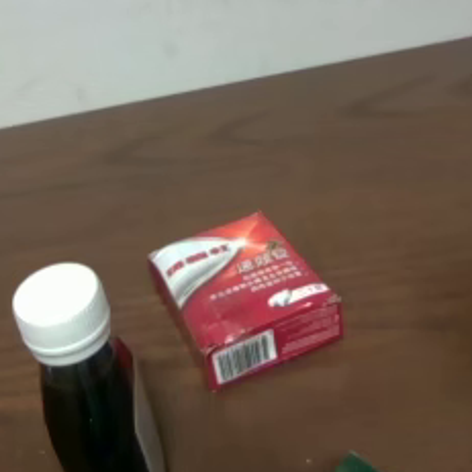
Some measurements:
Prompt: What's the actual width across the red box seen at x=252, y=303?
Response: About 6.8 centimetres, judging by the image.

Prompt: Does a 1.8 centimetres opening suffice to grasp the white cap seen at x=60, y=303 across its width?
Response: no

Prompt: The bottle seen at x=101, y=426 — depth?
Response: It's roughly 23.1 centimetres from the lens.

